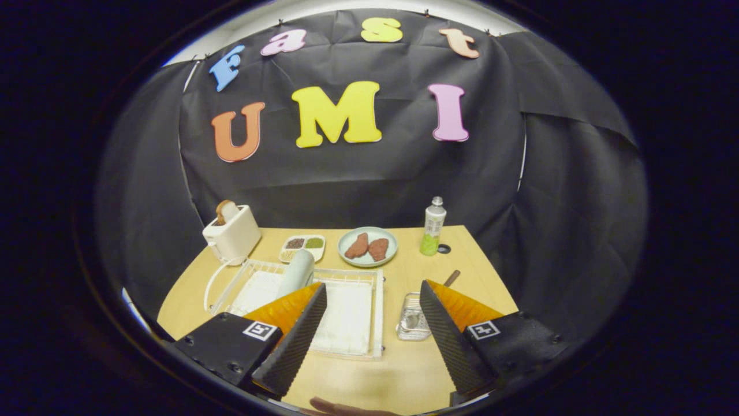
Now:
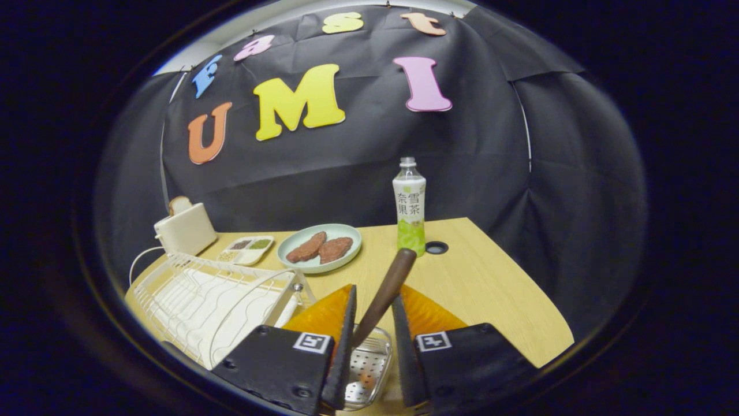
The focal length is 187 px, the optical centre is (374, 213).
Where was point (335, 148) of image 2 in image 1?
[371, 164]
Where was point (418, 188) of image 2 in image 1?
[441, 218]
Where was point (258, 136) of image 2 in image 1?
[299, 143]
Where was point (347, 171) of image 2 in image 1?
[379, 183]
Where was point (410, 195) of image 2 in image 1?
[436, 221]
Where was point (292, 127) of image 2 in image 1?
[333, 139]
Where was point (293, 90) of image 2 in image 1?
[334, 103]
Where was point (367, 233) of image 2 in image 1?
[396, 234]
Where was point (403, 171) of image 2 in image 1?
[433, 206]
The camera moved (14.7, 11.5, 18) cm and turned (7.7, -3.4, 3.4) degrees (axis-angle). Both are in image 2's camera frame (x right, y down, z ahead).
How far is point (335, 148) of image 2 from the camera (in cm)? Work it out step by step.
Match in image 1: (371, 164)
Lens distortion: too large to triangulate
Estimated depth ~ 55.8 cm
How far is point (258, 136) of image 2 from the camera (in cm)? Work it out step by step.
Match in image 1: (299, 143)
Lens distortion: too large to triangulate
Estimated depth ~ 52.9 cm
